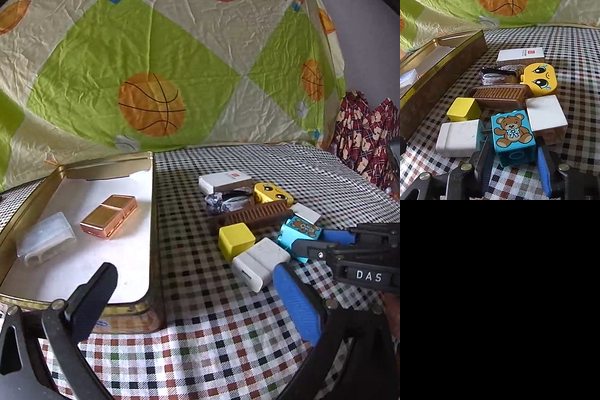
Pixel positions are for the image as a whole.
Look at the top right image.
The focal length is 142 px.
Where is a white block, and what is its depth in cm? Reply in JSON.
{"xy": [545, 114], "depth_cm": 12.0}
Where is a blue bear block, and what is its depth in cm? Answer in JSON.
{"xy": [512, 136], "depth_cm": 10.9}
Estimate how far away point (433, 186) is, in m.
0.060
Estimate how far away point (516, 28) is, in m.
0.408
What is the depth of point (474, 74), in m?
0.246
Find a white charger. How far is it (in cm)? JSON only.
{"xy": [459, 137], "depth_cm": 13.0}
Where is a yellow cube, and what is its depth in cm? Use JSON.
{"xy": [464, 109], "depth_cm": 15.1}
